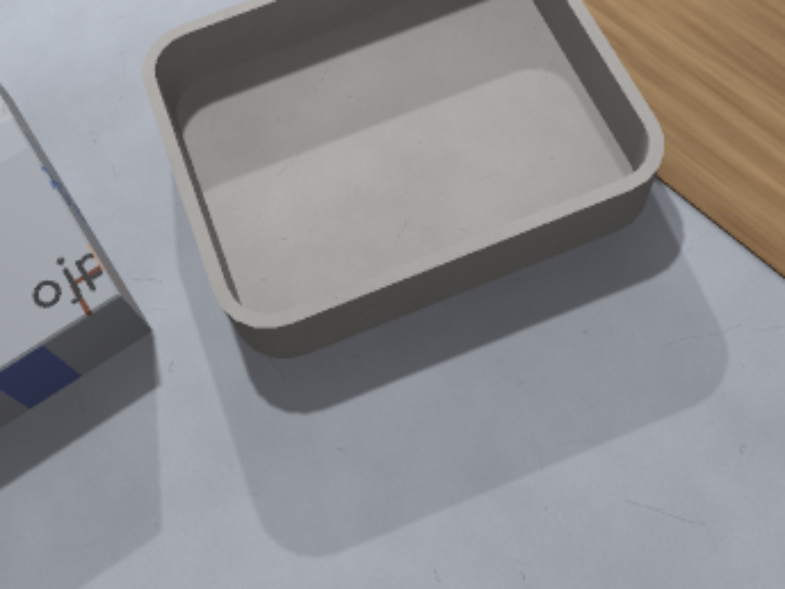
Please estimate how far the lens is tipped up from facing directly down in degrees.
23°
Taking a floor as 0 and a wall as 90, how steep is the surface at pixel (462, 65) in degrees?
0°
